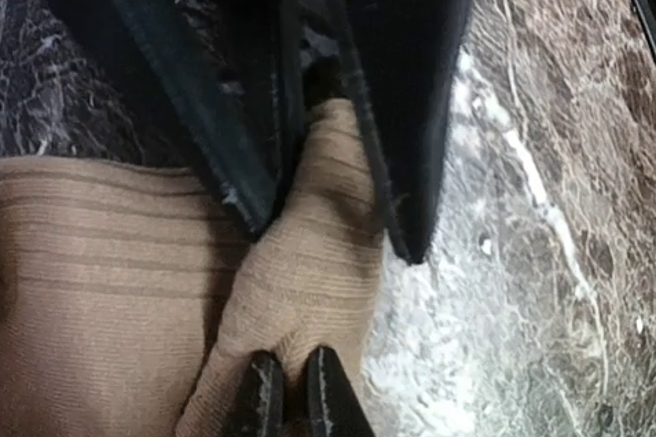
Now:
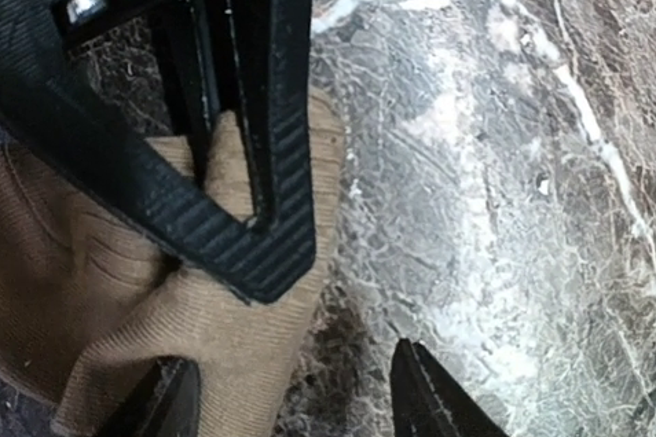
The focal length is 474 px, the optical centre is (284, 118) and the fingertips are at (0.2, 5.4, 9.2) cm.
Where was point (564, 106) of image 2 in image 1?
[511, 169]
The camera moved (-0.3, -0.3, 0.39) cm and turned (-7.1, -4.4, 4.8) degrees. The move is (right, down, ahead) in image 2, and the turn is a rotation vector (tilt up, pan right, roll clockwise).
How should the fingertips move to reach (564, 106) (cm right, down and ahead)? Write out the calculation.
Same point in image 1: (511, 169)
Lens distortion: too large to triangulate
Depth ~ 11.8 cm
Right of the camera ~ 7.9 cm
Down from the camera ~ -0.4 cm
From the fingertips = (right, down, depth) - fingertips = (7.9, -0.4, 11.8) - (0.2, 5.4, 9.2) = (7.7, -5.8, 2.6) cm
Would the fingertips close on that exact spot? no
